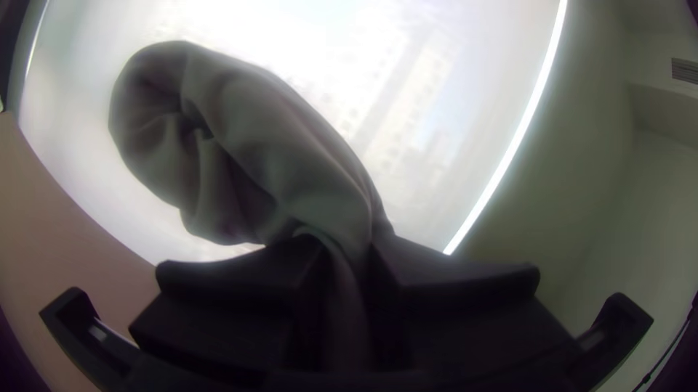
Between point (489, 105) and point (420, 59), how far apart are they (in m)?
0.211

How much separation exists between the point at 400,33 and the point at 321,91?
21.5 centimetres

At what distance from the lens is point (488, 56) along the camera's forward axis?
1.641ft

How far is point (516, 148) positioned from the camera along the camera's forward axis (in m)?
0.571

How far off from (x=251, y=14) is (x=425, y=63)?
1.286 ft

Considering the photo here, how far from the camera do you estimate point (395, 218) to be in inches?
23.05

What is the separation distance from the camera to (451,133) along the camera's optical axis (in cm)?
54.3

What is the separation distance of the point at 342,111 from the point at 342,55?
0.118 meters

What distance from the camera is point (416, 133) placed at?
53.5cm

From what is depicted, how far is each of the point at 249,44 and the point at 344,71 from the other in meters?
0.210

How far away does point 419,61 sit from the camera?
1.617 feet

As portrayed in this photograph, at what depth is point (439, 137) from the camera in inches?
21.36

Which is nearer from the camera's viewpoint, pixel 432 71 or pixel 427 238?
pixel 432 71

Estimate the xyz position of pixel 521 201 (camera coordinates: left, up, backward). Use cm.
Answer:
(-45.8, -9.3, -54.8)

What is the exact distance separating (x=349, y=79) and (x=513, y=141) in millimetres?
461

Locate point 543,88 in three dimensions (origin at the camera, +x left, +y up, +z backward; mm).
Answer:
(-556, 223, -532)

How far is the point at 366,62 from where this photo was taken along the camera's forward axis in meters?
0.484

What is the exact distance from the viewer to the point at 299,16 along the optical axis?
0.443 metres

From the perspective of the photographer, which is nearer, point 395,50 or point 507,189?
point 395,50

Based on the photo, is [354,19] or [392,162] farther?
[392,162]

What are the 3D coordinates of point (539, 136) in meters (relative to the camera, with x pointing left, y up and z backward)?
(-0.524, 0.084, -0.542)
